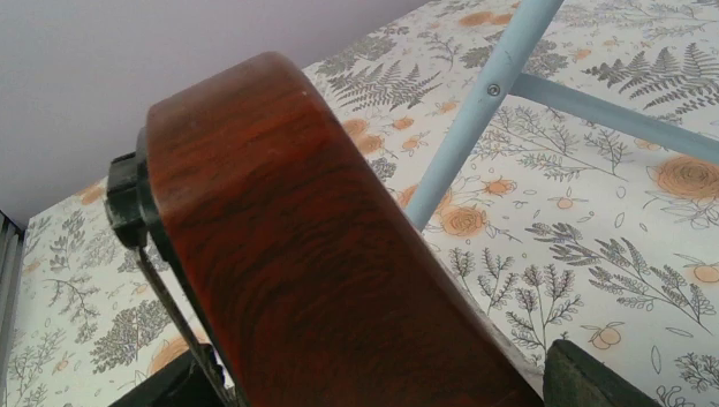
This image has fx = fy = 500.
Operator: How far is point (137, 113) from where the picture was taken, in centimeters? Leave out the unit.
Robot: 62.7
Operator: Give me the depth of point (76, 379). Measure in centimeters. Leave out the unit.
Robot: 33.9
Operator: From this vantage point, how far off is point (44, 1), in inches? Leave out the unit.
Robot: 21.2
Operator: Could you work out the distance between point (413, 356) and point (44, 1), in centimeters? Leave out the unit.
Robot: 62.5
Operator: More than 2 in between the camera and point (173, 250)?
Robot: yes
